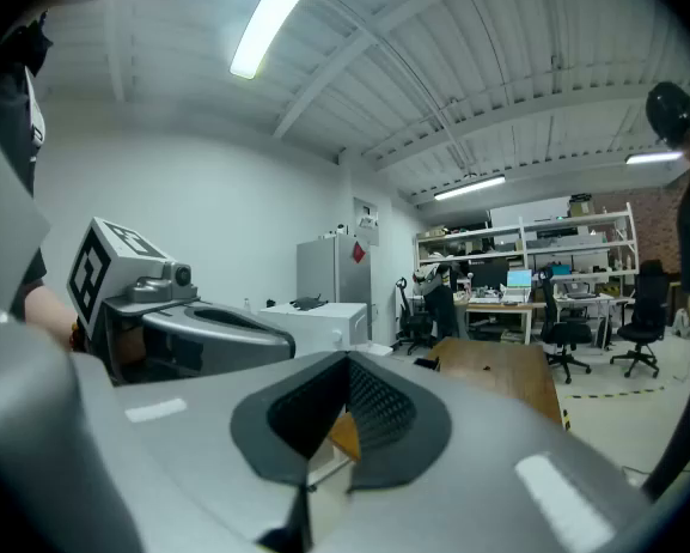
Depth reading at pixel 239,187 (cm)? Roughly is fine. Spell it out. One hundred forty-two centimetres.
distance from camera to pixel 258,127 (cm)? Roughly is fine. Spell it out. One hundred forty-eight centimetres.
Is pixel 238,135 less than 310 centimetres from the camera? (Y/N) Y.
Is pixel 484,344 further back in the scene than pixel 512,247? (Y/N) N.
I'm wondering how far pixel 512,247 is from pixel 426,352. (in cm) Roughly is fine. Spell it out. Three hundred thirty-four centimetres.
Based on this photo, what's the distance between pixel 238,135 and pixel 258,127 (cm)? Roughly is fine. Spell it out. Twenty-eight centimetres.
